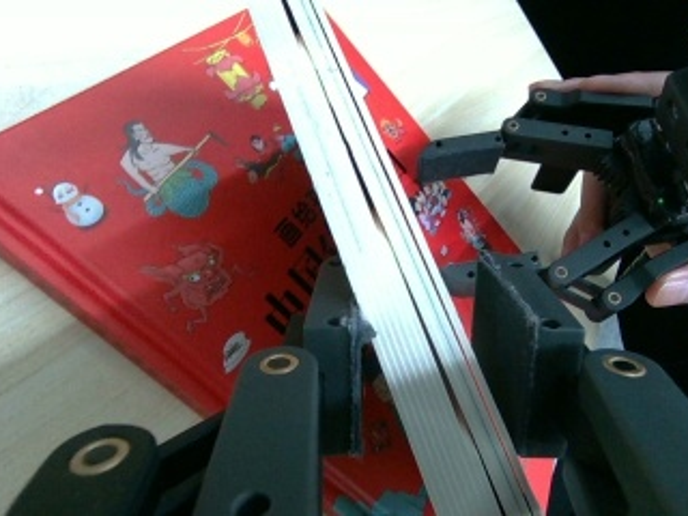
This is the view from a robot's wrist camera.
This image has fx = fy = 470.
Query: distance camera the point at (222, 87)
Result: 17.5cm
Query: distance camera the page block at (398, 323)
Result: 8.5cm
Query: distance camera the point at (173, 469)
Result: 6.2cm
